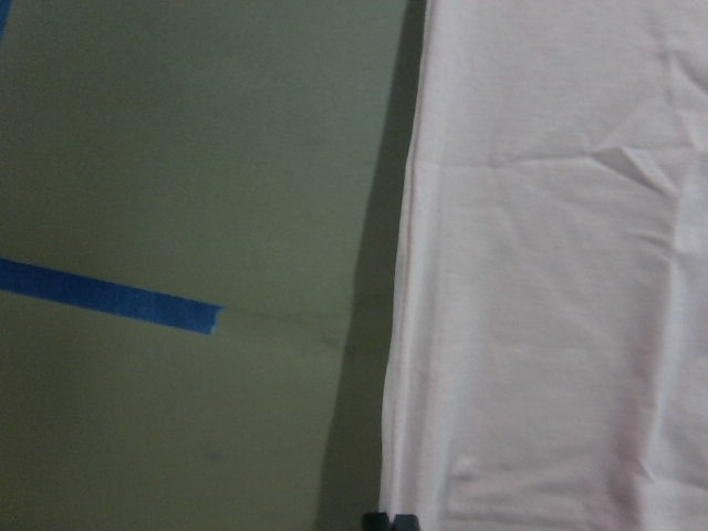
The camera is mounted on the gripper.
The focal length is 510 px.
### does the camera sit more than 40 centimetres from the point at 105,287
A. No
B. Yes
A

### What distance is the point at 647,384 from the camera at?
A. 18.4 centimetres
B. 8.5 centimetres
A

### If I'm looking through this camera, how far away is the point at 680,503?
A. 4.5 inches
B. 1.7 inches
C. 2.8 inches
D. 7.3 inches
D

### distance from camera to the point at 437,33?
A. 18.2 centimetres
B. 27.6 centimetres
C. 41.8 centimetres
A

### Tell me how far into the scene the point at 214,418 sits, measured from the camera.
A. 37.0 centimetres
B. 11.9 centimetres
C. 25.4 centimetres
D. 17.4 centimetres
D

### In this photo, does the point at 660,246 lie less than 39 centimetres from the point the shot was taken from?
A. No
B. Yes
B

